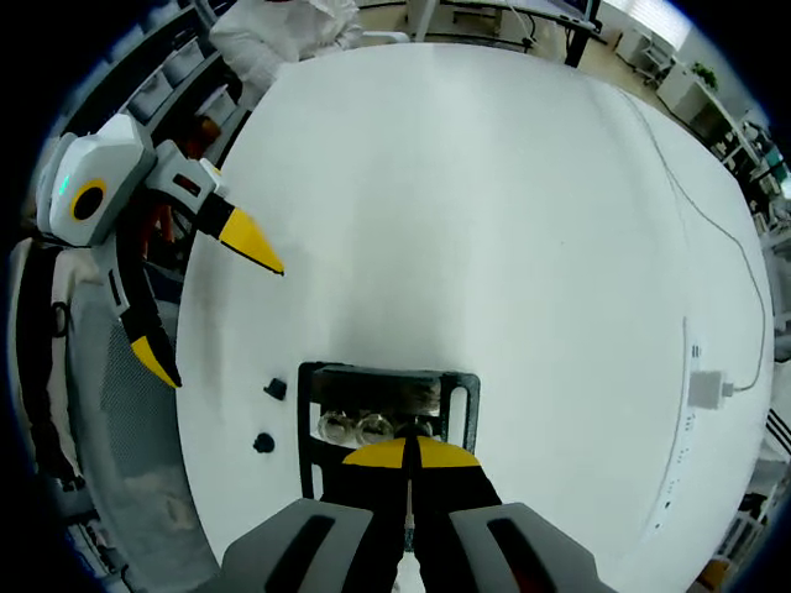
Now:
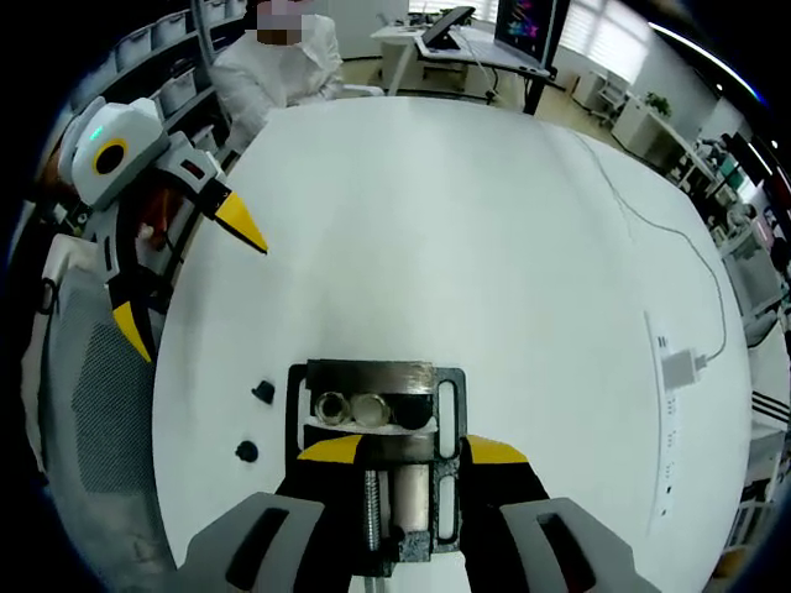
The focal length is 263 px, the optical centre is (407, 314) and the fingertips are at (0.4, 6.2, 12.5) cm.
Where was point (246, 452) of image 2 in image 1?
[263, 446]
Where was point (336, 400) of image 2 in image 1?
[340, 420]
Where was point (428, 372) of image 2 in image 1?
[435, 393]
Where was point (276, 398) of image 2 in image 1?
[288, 394]
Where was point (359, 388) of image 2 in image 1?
[364, 407]
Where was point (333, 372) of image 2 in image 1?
[340, 388]
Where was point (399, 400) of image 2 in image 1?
[404, 422]
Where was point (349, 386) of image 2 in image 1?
[355, 404]
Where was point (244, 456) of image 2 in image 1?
[261, 449]
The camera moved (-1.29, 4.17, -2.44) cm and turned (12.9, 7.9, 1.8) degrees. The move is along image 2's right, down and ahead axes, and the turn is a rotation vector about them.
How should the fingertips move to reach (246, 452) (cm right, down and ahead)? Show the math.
Same point in image 1: (263, 446)
Lens distortion: significant, but it mostly cancels in the depth
Corrected for the turn = (263, 446) rotated by (-12.9, -7.9, -1.8) degrees = (187, 558)
Shift in y = 558 − 452 = 106 px
Pixels from centre = 558 − 314 = 244 px
Depth = (focal length × move down − pixels from centre × move ahead) ÷ shift = (263 × 4.17 − 244 × (-2.44)) ÷ 106 = (1096.71 − (-595.36)) ÷ 106 = 1692.07 ÷ 106 = 16.0 cm
Right of the camera ≈ -12.9 cm
Down from the camera ≈ 11.1 cm
Offset = (right, down, depth) − fingertips = (-12.9, 11.1, 16.0) − (0.4, 6.2, 12.5) = (-13.3, 4.9, 3.5) cm
Between the fingers? no
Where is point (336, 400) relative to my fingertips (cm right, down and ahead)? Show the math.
Same point in image 1: (340, 420)
Lens distortion: small
Corrected for the turn = (340, 420) rotated by (-12.9, -7.9, -1.8) degrees = (292, 508)
Shift in y = 508 − 400 = 108 px
Pixels from centre = 508 − 314 = 194 px
Depth = (focal length × move down − pixels from centre × move ahead) ÷ shift = (263 × 4.17 − 194 × (-2.44)) ÷ 108 = (1096.71 − (-473.36)) ÷ 108 = 1570.07 ÷ 108 = 14.5 cm
Right of the camera ≈ -4.2 cm
Down from the camera ≈ 5.1 cm
Offset = (right, down, depth) − fingertips = (-4.2, 5.1, 14.5) − (0.4, 6.2, 12.5) = (-4.6, -1.1, 2.0) cm
Between the fingers? no
